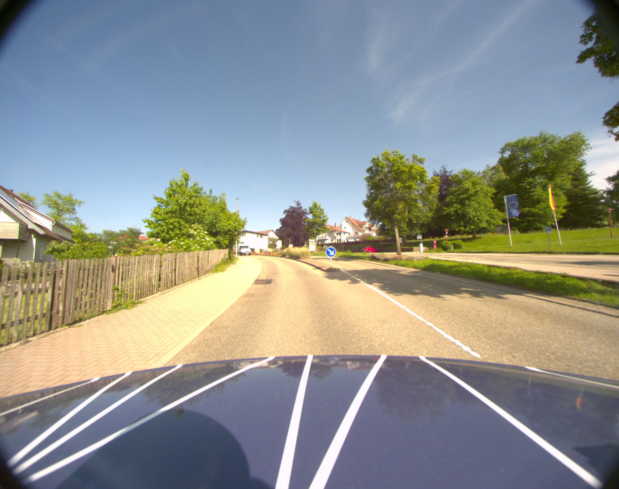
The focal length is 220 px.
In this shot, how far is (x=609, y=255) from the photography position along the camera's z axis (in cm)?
1860

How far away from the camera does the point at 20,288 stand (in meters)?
3.39

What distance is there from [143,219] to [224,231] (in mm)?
4750

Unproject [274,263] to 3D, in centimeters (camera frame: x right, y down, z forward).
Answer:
(-344, 152, 2037)

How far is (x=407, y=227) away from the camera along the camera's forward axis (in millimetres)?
43400

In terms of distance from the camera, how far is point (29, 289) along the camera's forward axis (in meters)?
3.51

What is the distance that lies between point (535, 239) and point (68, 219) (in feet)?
291

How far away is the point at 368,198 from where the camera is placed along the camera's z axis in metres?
19.3

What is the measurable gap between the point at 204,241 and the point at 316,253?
22974 millimetres

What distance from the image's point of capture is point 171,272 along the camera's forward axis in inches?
296

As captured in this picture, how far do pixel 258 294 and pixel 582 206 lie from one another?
8728cm

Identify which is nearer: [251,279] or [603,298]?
[603,298]

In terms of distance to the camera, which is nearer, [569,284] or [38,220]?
[569,284]

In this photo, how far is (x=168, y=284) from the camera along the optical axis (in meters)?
7.40

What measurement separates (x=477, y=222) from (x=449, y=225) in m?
4.25

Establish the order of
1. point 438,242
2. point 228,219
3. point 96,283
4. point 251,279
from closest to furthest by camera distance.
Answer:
point 96,283 < point 251,279 < point 228,219 < point 438,242

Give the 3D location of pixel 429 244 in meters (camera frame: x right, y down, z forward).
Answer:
(25.33, -0.50, 46.26)

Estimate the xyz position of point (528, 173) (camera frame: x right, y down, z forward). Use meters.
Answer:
(48.66, -16.38, 48.55)

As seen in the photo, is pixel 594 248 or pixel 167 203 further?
pixel 594 248

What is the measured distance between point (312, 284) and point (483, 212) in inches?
1710

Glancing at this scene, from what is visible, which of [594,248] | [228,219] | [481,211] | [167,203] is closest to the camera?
[167,203]

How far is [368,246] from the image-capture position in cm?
5810

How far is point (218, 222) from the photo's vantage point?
14418 millimetres
